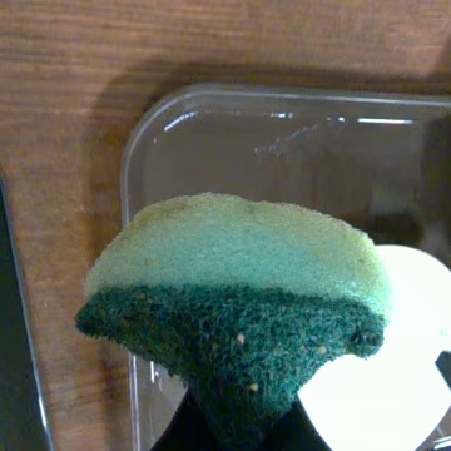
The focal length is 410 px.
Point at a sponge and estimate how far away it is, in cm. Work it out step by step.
Location: (234, 282)
Endpoints: (138, 214), (324, 363)
Span in the image = √((324 − 138)² + (363 − 214)²) = 238 px
Physical span ≈ 4.6 cm
Distance from the camera = focal length × physical span ÷ span in the image = 410 × 4.6 ÷ 238 = 7.9 cm
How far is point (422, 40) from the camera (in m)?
0.25
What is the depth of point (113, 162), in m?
0.21
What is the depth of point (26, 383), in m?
0.22
